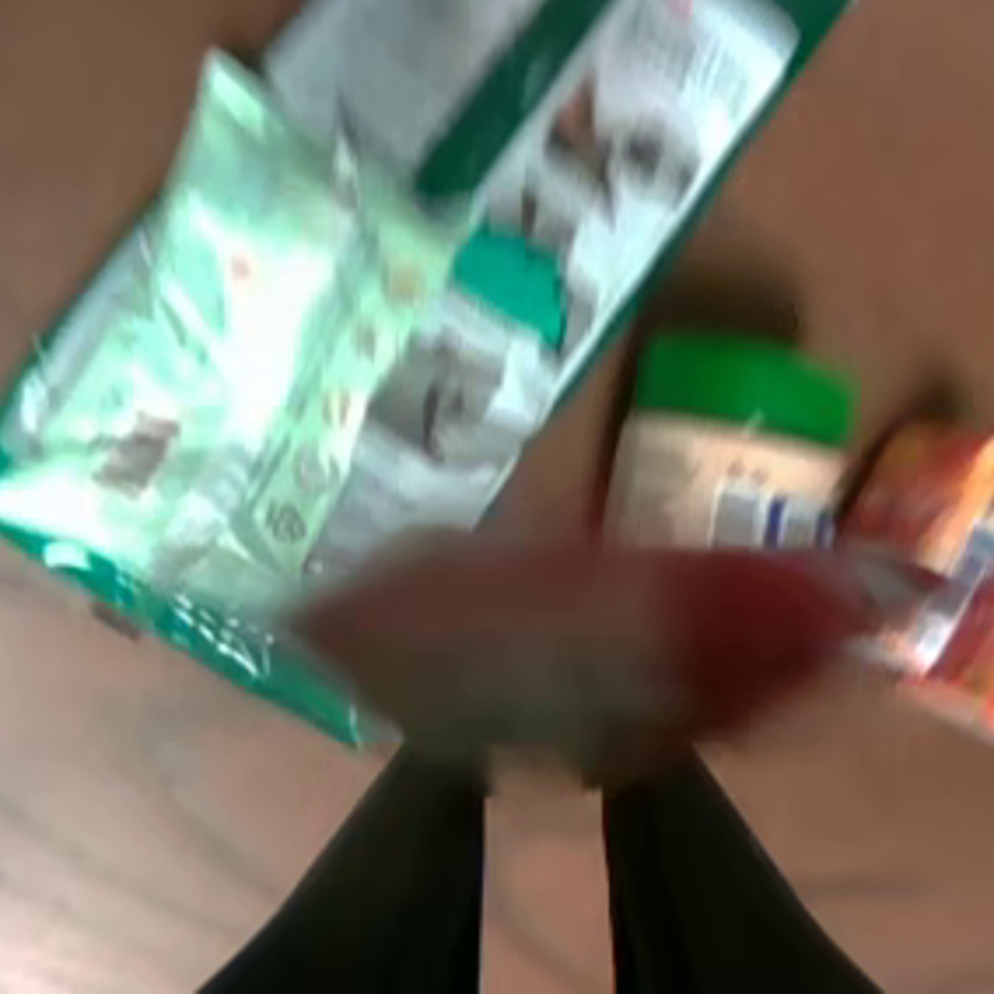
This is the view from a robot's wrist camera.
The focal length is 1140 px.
A ruler laid along the green lid seen at column 722, row 379 would read about 0.06 m.
